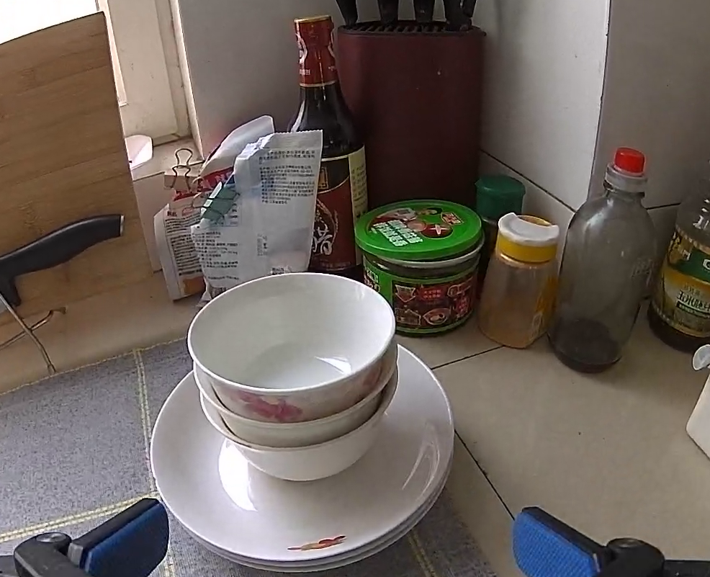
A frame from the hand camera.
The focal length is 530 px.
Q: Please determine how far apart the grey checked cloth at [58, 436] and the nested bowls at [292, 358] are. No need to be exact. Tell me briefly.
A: About 207 mm.
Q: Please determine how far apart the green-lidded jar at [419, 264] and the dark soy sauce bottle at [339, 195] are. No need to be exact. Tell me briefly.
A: roughly 101 mm
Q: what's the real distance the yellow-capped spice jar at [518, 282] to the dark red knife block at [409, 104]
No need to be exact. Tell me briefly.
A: approx 175 mm
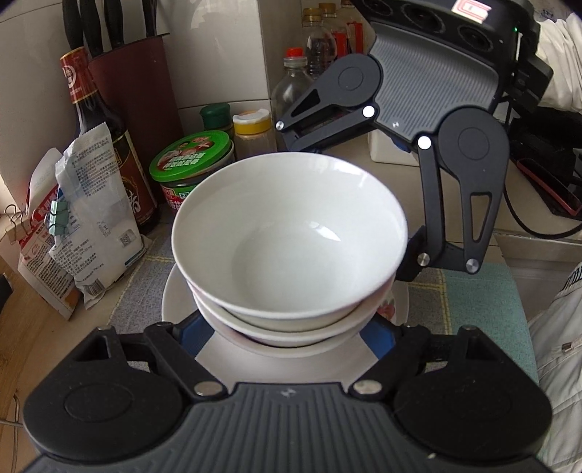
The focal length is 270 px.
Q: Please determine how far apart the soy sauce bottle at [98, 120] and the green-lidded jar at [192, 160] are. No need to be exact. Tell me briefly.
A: About 119 mm.
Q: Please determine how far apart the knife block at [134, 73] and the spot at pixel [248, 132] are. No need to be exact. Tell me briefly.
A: roughly 165 mm
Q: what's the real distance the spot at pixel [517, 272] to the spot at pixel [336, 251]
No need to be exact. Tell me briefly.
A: approx 244 mm
